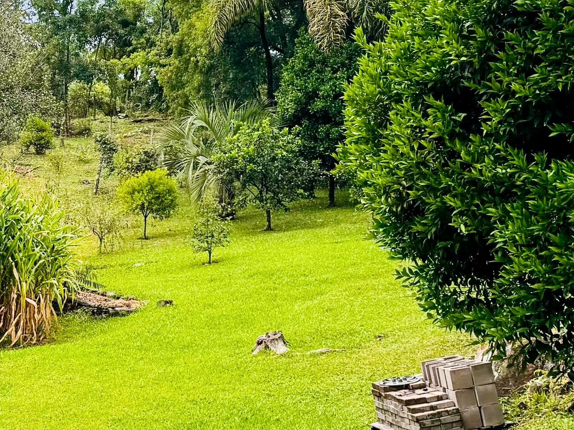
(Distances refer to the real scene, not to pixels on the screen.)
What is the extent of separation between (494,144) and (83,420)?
4.21 metres

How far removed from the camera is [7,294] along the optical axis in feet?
34.8

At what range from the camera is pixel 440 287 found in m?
5.39

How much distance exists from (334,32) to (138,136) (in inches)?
342

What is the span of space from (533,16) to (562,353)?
1601 mm

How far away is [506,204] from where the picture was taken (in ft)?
15.8

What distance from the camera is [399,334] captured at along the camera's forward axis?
9.37m

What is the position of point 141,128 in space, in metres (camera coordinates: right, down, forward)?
(-4.71, -2.82, 31.31)

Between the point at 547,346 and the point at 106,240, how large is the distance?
14146 mm

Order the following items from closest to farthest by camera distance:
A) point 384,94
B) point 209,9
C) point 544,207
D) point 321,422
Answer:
point 544,207 < point 384,94 < point 321,422 < point 209,9

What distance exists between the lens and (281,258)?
578 inches

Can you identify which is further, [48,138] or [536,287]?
[48,138]

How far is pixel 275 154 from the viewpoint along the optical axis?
19702 millimetres

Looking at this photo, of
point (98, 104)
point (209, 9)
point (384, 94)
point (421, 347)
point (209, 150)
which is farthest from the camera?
point (98, 104)

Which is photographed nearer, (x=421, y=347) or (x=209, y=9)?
(x=421, y=347)

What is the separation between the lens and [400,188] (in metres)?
5.28

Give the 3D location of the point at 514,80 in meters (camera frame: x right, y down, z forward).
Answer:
(0.99, -0.62, 4.76)

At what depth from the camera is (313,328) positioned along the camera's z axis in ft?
33.0

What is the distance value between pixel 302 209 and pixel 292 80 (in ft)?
10.3

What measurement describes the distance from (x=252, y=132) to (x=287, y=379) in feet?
39.8

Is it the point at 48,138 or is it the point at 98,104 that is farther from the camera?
the point at 98,104

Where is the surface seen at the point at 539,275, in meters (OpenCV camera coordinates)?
(1.05, 0.25, 4.64)

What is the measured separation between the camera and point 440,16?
5.13 m
